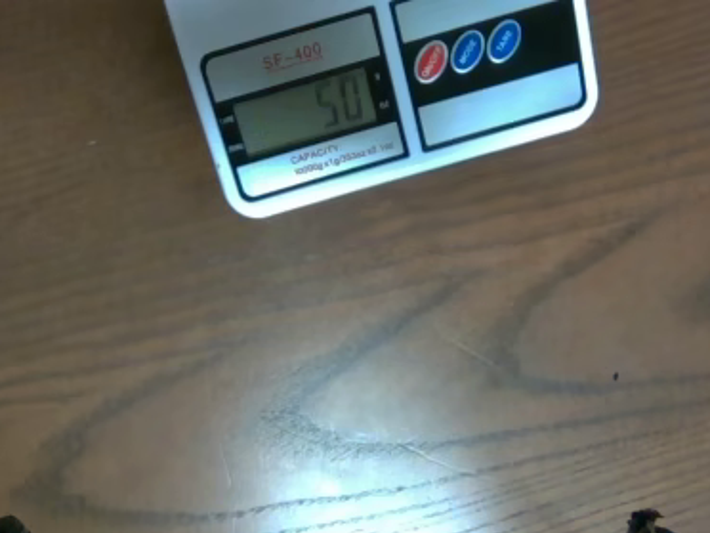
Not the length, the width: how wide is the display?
~1.9 centimeters
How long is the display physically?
~5.1 centimeters
